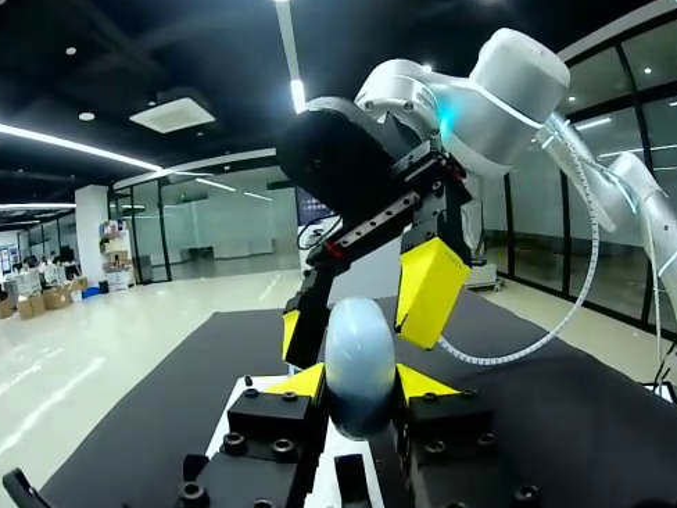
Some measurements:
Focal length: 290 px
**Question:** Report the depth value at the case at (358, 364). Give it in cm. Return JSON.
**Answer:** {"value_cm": 9}

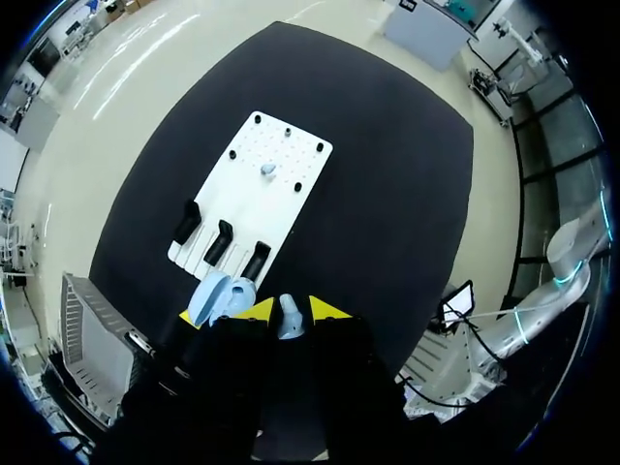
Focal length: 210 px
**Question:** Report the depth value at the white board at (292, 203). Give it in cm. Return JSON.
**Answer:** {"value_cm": 31}

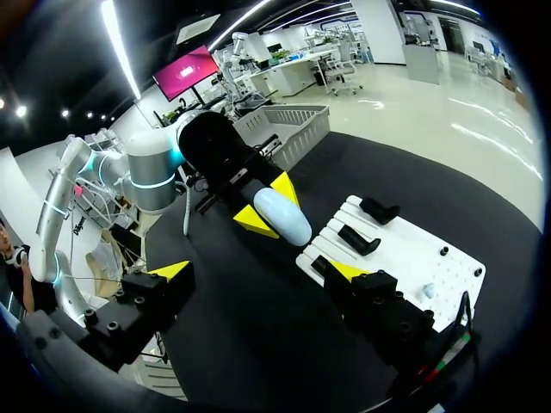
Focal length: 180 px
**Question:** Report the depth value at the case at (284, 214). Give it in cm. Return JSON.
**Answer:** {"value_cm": 13}

